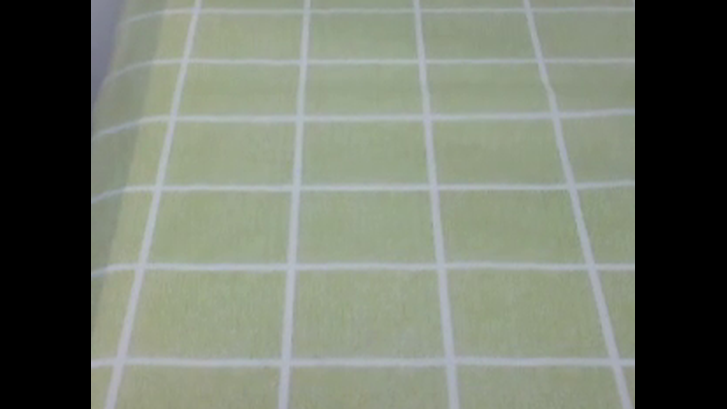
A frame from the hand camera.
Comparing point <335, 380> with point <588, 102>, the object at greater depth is point <588, 102>.
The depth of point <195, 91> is 42.8 cm.
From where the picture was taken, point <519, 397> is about 30.7 cm away.
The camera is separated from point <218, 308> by 33.4 cm.
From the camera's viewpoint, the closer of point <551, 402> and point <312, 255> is point <551, 402>.
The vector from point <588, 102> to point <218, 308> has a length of 17.6 cm.
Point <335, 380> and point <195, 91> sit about 16.2 cm from each other.
